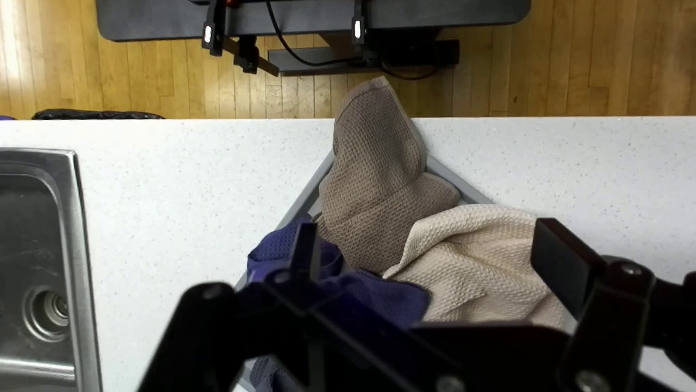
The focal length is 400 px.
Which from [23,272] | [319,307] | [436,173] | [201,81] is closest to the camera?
[319,307]

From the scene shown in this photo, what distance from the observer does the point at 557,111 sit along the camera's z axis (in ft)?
4.141

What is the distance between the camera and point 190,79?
1457mm

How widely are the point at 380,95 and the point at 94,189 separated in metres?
0.432

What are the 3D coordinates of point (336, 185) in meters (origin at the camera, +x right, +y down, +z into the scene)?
(-0.017, -0.007, 0.445)

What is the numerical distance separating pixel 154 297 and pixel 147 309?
0.023 m

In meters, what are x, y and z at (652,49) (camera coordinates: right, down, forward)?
(0.908, -0.428, 1.200)

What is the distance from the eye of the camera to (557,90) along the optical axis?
1.254 meters

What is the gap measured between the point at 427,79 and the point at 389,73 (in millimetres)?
127

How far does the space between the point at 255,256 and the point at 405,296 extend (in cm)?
18.5

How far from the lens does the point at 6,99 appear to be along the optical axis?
1.581 m

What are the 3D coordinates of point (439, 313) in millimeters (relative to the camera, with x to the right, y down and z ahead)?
(101, 142, 459)

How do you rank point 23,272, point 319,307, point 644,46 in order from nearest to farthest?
point 319,307, point 23,272, point 644,46

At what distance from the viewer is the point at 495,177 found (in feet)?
1.597

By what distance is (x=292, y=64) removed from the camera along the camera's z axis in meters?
1.308

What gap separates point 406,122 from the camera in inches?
18.72

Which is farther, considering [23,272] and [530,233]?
[23,272]

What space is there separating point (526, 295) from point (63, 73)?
70.58 inches

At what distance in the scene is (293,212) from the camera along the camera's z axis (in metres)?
0.515

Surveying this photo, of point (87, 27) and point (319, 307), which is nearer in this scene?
point (319, 307)

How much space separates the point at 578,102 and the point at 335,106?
0.789 meters

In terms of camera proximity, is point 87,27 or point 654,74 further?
point 87,27

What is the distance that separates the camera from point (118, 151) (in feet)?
1.836
